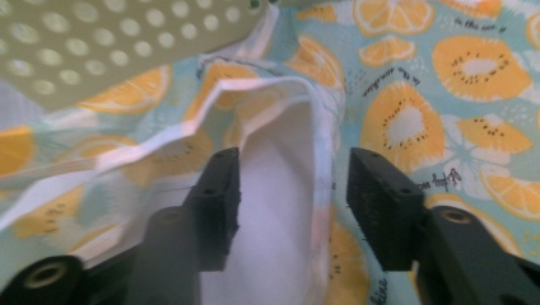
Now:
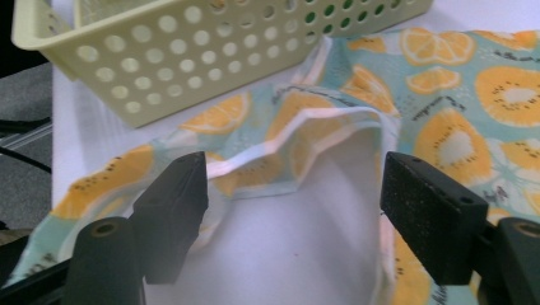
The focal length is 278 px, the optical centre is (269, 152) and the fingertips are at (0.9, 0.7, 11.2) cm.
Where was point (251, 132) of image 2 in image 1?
[169, 111]
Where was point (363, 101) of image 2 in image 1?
[303, 73]
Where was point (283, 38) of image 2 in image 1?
[220, 7]
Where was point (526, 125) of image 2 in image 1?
[485, 99]
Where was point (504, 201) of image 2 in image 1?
[457, 184]
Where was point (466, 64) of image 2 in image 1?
[423, 33]
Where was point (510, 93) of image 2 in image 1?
[469, 65]
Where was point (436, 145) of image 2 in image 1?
[385, 123]
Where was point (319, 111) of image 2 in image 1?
[238, 82]
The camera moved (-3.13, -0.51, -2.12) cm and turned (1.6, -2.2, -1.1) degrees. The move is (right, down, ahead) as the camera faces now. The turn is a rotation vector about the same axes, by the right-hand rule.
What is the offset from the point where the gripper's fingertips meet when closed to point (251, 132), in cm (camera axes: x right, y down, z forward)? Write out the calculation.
In image 1: (169, 111)
Lens distortion: small
With the camera's turn undone = (169, 111) rotated by (-1.6, 2.2, 1.1) degrees = (182, 118)
Parallax in x = 182 − 251 = -69 px
Pixels from centre = 182 − 269 = -87 px
Depth = (focal length × move right − pixels from centre × move ahead) ÷ parallax = (278 × (-3.13) − (-87) × (-2.12)) ÷ (-69) = (-870.14 − 184.44) ÷ (-69) = -1054.58 ÷ (-69) = 15.3 cm
Right of the camera = (x − centre x) × depth ÷ focal length = (251 − 269) × 15.3 ÷ 278 = -1.0 cm
Down from the camera = (y − centre y) × depth ÷ focal length = (132 − 152) × 15.3 ÷ 278 = -1.1 cm
Offset = (right, down, depth) − fingertips = (-1.0, -1.1, 15.3) − (0.9, 0.7, 11.2) = (-1.9, -1.8, 4.1) cm
Would the fingertips close on that exact spot? no
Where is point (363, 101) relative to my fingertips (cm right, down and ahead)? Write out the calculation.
In image 1: (303, 73)
Lens distortion: small
With the camera's turn undone = (303, 73) rotated by (-1.6, 2.2, 1.1) degrees = (315, 82)
Parallax in x = 315 − 363 = -48 px
Pixels from centre = 315 − 269 = 46 px
Depth = (focal length × move right − pixels from centre × move ahead) ÷ parallax = (278 × (-3.13) − 46 × (-2.12)) ÷ (-48) = (-870.14 − (-97.52)) ÷ (-48) = -772.62 ÷ (-48) = 16.1 cm
Right of the camera = (x − centre x) × depth ÷ focal length = (363 − 269) × 16.1 ÷ 278 = 5.4 cm
Down from the camera = (y − centre y) × depth ÷ focal length = (101 − 152) × 16.1 ÷ 278 = -3.0 cm
Offset = (right, down, depth) − fingertips = (5.4, -3.0, 16.1) − (0.9, 0.7, 11.2) = (4.5, -3.7, 4.9) cm
Would the fingertips close on that exact spot? no
